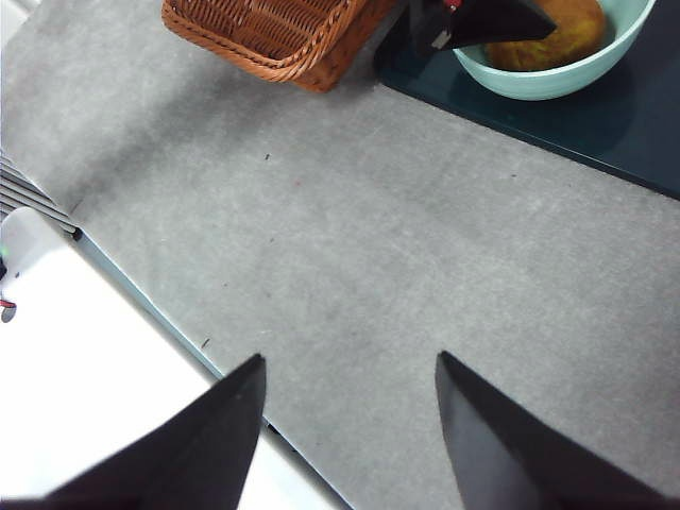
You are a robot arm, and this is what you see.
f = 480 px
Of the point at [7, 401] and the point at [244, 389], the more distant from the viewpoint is the point at [7, 401].
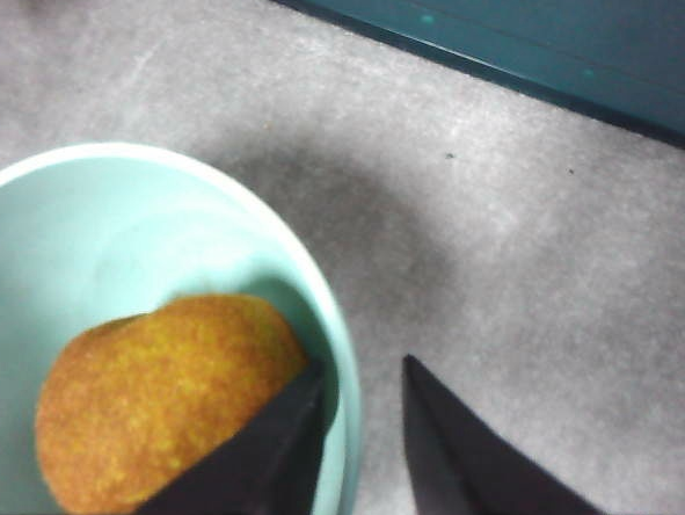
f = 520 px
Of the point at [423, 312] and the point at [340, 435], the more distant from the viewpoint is the point at [423, 312].
